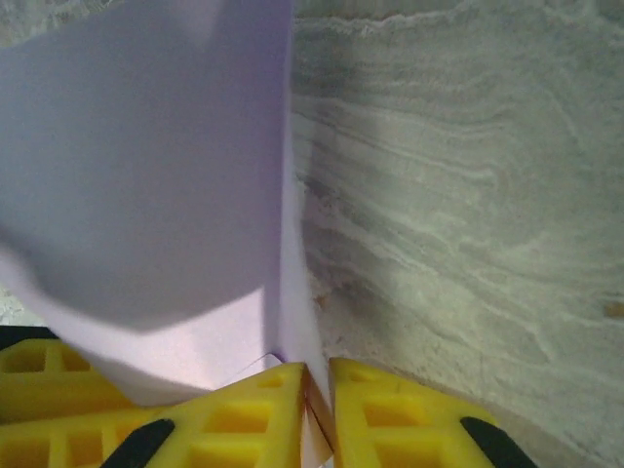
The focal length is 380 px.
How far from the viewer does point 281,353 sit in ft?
0.378

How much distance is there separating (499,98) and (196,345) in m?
0.110

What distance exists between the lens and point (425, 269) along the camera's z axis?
79mm

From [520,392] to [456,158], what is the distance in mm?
45

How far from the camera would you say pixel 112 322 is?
125 millimetres

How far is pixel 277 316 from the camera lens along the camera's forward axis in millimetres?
116

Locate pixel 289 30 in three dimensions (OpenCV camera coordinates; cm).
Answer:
(-0.6, -4.9, 9.1)

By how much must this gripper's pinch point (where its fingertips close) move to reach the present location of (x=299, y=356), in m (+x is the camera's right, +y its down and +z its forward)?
(-0.005, -0.001, 0.013)

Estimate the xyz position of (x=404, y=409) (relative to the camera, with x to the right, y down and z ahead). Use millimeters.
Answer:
(17, 33, 72)

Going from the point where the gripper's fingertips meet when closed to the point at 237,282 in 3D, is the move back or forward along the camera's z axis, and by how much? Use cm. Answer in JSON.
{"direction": "forward", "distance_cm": 2.4}

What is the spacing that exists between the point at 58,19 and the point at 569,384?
1.007ft

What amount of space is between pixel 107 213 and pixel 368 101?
0.092 meters

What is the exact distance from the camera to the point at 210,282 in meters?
0.119

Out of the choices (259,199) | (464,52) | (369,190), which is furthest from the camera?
(259,199)

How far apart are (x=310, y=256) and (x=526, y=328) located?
0.056 m

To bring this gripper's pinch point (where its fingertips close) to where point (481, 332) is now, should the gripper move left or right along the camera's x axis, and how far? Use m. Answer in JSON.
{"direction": "right", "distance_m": 0.031}

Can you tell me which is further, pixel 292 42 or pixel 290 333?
pixel 290 333

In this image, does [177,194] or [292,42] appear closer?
[292,42]

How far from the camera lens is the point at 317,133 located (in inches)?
3.63

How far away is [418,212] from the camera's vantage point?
7.6 centimetres

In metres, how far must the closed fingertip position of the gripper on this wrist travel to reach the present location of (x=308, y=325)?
0.018

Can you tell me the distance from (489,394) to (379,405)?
2.2 cm

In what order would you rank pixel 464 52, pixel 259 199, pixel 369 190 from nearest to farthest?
pixel 464 52 < pixel 369 190 < pixel 259 199

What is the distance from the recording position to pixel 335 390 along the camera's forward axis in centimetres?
7.6

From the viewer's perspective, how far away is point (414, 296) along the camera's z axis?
8.2 centimetres

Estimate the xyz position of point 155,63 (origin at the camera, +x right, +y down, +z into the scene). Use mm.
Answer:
(-46, -50, 111)
